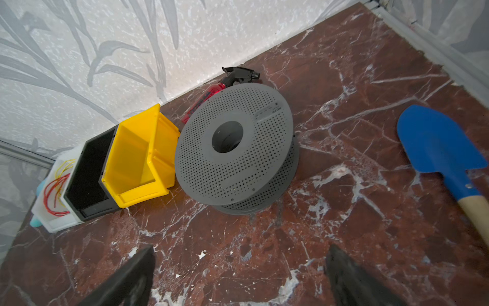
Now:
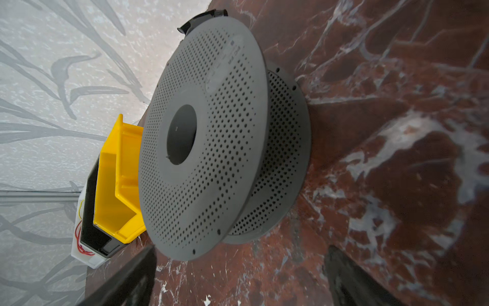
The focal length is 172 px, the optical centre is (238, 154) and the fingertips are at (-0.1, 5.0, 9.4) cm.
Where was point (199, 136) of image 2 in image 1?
[244, 141]
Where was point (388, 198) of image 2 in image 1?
[327, 197]
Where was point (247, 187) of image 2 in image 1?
[275, 170]
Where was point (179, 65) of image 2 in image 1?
[233, 97]
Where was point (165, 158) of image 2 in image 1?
[210, 146]
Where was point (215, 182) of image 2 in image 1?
[254, 166]
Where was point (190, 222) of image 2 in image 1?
[231, 184]
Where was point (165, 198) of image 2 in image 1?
[208, 170]
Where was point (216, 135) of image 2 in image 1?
[258, 143]
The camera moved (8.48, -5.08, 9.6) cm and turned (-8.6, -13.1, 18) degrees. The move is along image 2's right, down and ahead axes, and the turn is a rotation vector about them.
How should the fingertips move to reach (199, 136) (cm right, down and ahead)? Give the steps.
In image 1: (244, 141)
Lens distortion: small
Without the rotation = (244, 141) rotated by (8.6, 13.1, -18) degrees = (276, 106)
Parallax in x = 276 - 199 = 77 px
Pixels from centre = 276 - 238 = 38 px
Depth = (focal length * move right - pixels from centre * move ahead) / parallax = (172 * 8.48 - 38 * 9.6) / 77 = (1458.56 - 364.8) / 77 = 1093.76 / 77 = 14.2 cm
Right of the camera: about -3.2 cm
Down from the camera: about -1.3 cm
Offset = (right, down, depth) - fingertips = (-3.2, -1.3, 14.2) - (-0.1, 5.0, 9.4) = (-3.1, -6.3, 4.8) cm
Between the fingers? no
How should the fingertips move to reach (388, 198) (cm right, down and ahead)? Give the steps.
In image 1: (327, 197)
Lens distortion: small
Without the rotation = (327, 197) rotated by (8.6, 13.1, -18) degrees = (389, 135)
Parallax in y = 135 - 198 = -63 px
Pixels from centre = 135 - 154 = -19 px
Depth = (focal length * move down - pixels from centre * move ahead) / parallax = (172 * (-5.08) - (-19) * 9.6) / (-63) = (-873.76 - (-182.4)) / (-63) = -691.36 / (-63) = 11.0 cm
Right of the camera: about 9.6 cm
Down from the camera: about 2.6 cm
Offset = (right, down, depth) - fingertips = (9.6, 2.6, 11.0) - (-0.1, 5.0, 9.4) = (9.7, -2.4, 1.6) cm
Between the fingers? no
